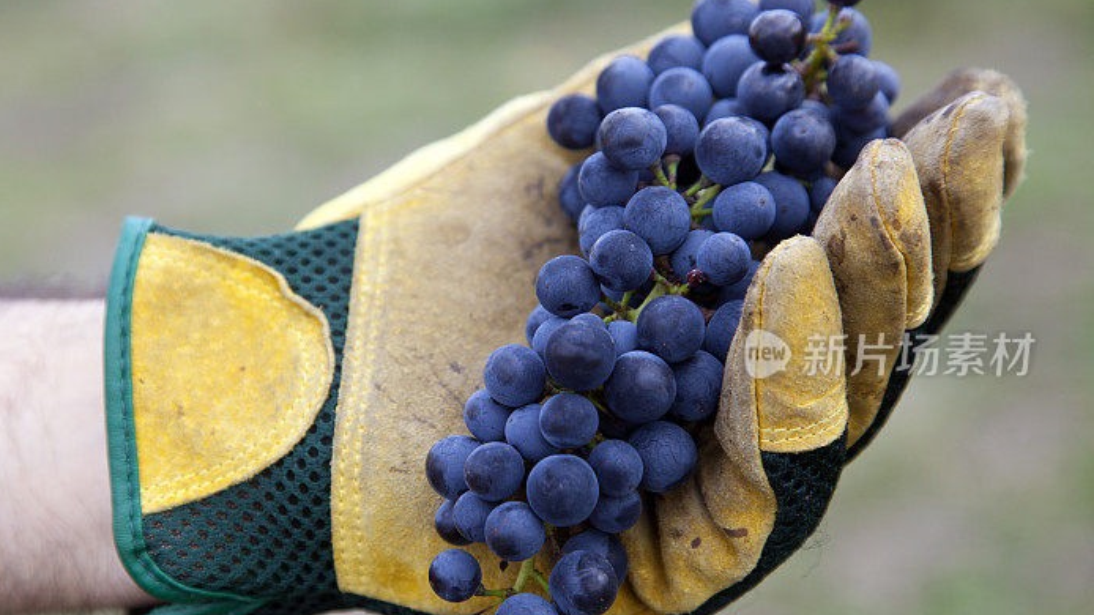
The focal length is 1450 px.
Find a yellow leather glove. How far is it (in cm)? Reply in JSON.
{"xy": [409, 335], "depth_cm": 35.0}
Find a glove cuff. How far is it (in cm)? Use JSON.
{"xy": [199, 434], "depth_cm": 34.2}
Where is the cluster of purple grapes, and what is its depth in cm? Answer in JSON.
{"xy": [640, 324], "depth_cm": 30.0}
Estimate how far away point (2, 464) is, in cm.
34.7
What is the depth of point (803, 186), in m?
0.33
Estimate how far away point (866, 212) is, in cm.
29.5
